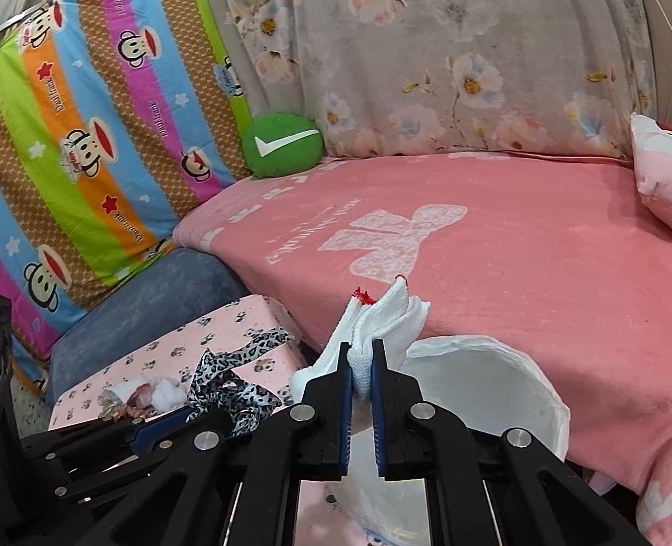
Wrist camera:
| the surface at (322,148) vs the surface at (551,512) closest | surface at (551,512) |
| the surface at (144,413) ↔ the surface at (271,173) distance (metres) | 1.082 |
| the surface at (308,537) depth from viewpoint (metres) | 0.215 |
| the surface at (215,272) depth (from camera) (metres) | 0.850 |
| the surface at (560,423) depth (from camera) (metres) | 0.213 |
| est. distance the surface at (215,272) to the surface at (322,148) (metres) | 0.717 |
| which nearer the surface at (271,173) vs the surface at (144,413) | surface at (144,413) |
